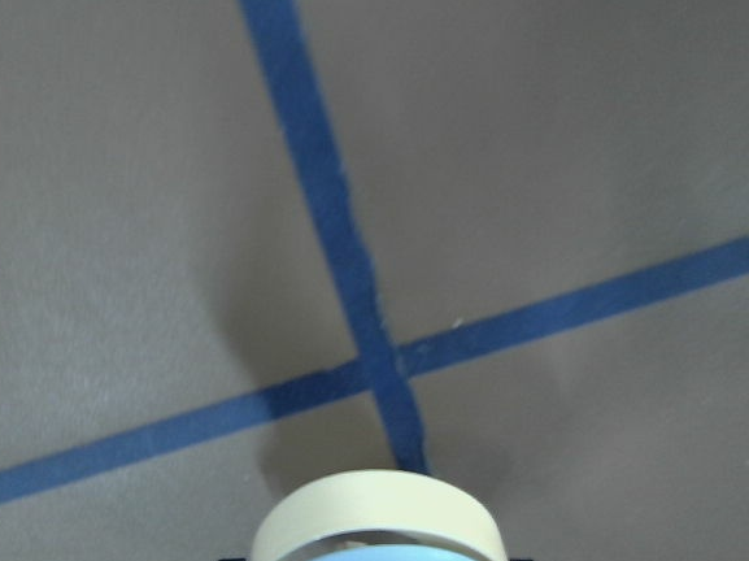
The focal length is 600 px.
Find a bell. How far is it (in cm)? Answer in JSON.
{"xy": [371, 518], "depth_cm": 12.2}
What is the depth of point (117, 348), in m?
0.154
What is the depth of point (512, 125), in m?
0.133
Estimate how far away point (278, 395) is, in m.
0.161
